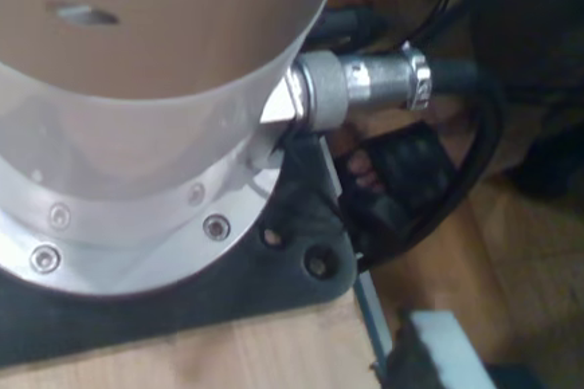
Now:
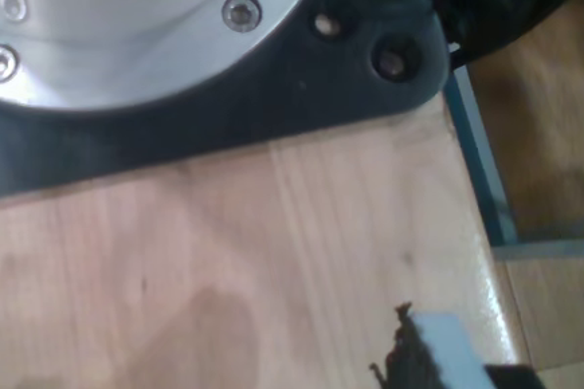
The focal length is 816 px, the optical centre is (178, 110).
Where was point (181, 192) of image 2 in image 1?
[169, 359]
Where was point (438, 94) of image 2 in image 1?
[350, 289]
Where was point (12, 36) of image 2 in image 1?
[54, 239]
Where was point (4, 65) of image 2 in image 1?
[49, 260]
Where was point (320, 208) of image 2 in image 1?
[269, 373]
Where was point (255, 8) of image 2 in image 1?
[225, 224]
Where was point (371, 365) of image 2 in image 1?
out of view
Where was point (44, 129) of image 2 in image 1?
[71, 308]
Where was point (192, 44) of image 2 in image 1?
[182, 249]
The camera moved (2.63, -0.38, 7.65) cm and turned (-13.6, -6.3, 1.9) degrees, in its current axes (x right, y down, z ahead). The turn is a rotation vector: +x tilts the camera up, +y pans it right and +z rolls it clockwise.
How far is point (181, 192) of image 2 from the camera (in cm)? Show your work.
Same point in image 1: (169, 359)
Lens distortion: small
Without the rotation = (169, 359) rotated by (13.6, 6.3, -1.9) degrees = (263, 157)
Shift in x = 263 - 181 = 82 px
Pixels from centre = 263 - 178 = 85 px
Depth = (focal length * move right - pixels from centre * move ahead) / shift = (816 * 2.63 - 85 * 7.65) / 82 = (2146.08 - 650.25) / 82 = 1495.83 / 82 = 18.2 cm
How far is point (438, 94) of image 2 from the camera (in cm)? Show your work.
Same point in image 1: (350, 289)
Lens distortion: small
Without the rotation = (350, 289) rotated by (13.6, 6.3, -1.9) degrees = (444, 87)
Shift in y = 87 - 94 = -7 px, too small to triangulate
Estimated depth ~ 19.0 cm
